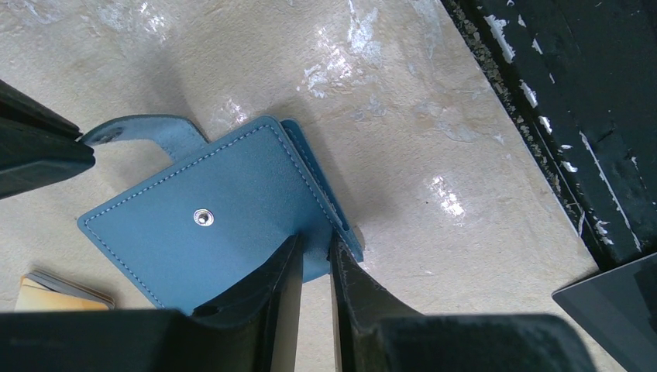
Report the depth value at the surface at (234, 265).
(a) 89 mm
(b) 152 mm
b

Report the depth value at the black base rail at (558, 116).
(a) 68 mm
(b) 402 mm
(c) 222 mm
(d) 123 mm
d

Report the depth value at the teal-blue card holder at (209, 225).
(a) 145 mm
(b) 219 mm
a

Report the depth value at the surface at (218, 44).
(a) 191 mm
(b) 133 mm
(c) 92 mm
b

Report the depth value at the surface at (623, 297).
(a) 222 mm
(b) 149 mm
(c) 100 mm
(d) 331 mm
b

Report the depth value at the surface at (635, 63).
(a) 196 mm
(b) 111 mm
b

